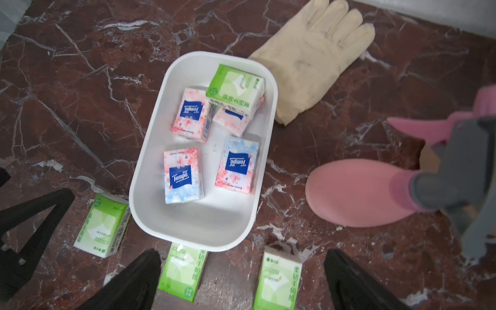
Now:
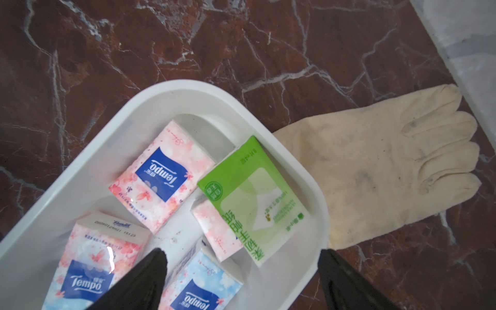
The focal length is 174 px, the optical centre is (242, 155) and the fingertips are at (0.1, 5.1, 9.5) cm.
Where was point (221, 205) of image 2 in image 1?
[219, 94]
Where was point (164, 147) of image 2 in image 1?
[187, 98]
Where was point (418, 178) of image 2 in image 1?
[333, 45]
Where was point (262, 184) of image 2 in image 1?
[232, 77]
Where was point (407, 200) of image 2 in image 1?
[335, 59]
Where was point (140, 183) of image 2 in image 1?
[184, 118]
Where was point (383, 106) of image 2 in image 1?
[288, 25]
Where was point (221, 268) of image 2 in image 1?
[241, 139]
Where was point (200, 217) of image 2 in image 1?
[218, 119]
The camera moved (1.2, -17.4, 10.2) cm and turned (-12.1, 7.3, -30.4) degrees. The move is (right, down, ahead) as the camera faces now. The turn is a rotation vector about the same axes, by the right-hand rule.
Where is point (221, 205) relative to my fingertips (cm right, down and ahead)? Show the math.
In image 1: (219, 94)
Lens distortion: small
Without the rotation = (219, 94) rotated by (12.1, -7.3, 30.4) degrees = (242, 39)
Parallax in y = 39 - 205 = -166 px
Pixels from centre = 39 - 155 = -116 px
Depth = (focal length * move down - pixels from centre * move ahead) / parallax = (174 * (-17.4) - (-116) * 10.2) / (-166) = (-3027.6 - (-1183.2)) / (-166) = -1844.4 / (-166) = 11.1 cm
Right of the camera ~ -1.3 cm
Down from the camera ~ 2.9 cm
Offset = (right, down, depth) - fingertips = (-1.3, 2.9, 11.1) - (0.1, 5.1, 9.5) = (-1.4, -2.2, 1.6) cm
Between the fingers? no
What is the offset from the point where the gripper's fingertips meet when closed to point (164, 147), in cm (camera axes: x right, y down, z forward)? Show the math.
In image 1: (187, 98)
Lens distortion: small
Without the rotation = (187, 98) rotated by (12.1, -7.3, 30.4) degrees = (208, 21)
Parallax in y = 21 - 147 = -126 px
Pixels from centre = 21 - 155 = -134 px
Depth = (focal length * move down - pixels from centre * move ahead) / parallax = (174 * (-17.4) - (-134) * 10.2) / (-126) = (-3027.6 - (-1366.8)) / (-126) = -1660.8 / (-126) = 13.2 cm
Right of the camera = (x - centre x) * depth / focal length = (164 - 242) * 13.2 / 174 = -5.9 cm
Down from the camera = (y - centre y) * depth / focal length = (147 - 155) * 13.2 / 174 = -0.6 cm
Offset = (right, down, depth) - fingertips = (-5.9, -0.6, 13.2) - (0.1, 5.1, 9.5) = (-6.0, -5.7, 3.7) cm
Between the fingers? no
